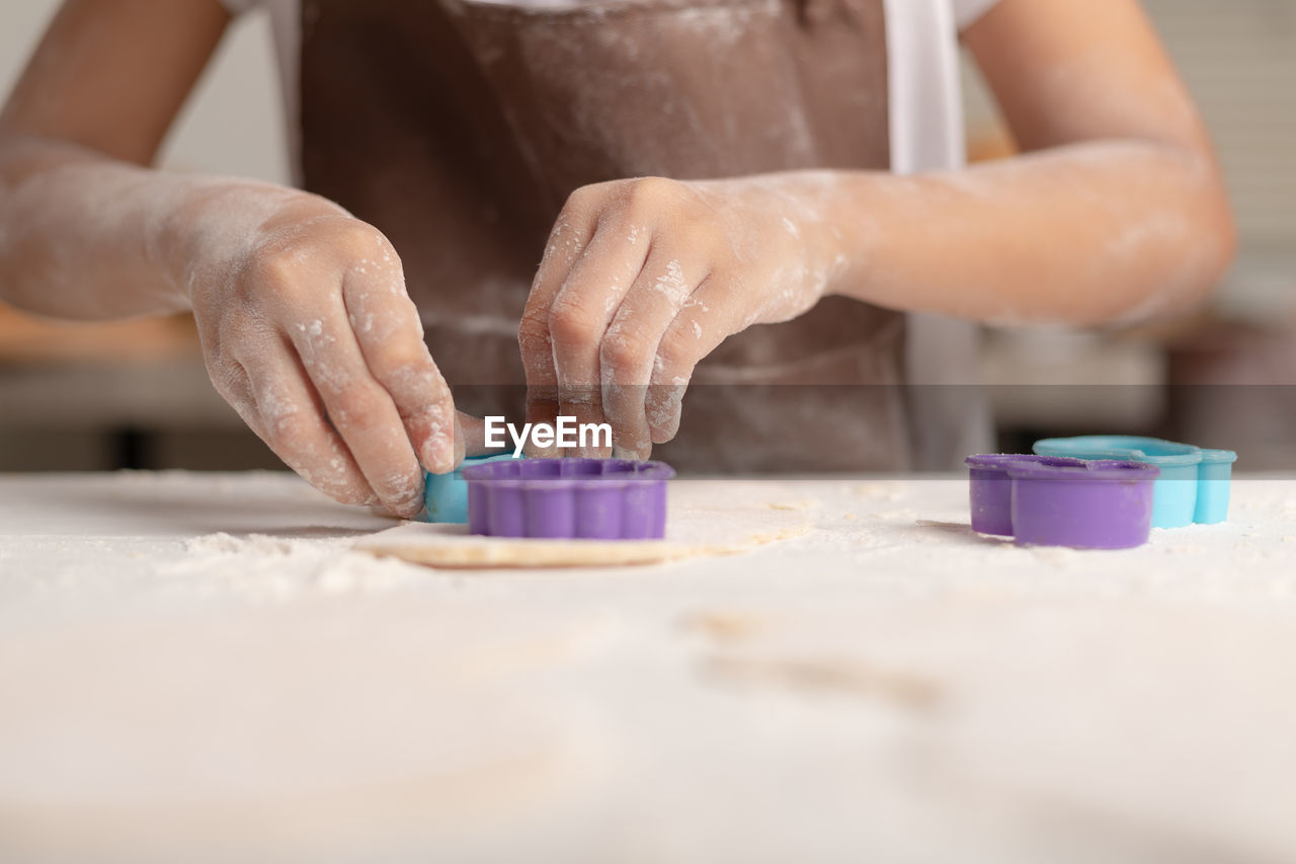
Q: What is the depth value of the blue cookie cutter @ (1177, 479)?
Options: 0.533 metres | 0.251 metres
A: 0.533 metres
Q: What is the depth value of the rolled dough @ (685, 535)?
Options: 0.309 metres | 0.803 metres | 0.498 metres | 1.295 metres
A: 0.498 metres
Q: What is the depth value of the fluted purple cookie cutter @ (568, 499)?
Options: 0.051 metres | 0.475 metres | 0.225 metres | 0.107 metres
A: 0.475 metres
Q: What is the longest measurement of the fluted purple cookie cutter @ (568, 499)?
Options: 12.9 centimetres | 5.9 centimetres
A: 5.9 centimetres
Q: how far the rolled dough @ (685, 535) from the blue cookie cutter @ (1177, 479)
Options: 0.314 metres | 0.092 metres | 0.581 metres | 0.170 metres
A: 0.170 metres
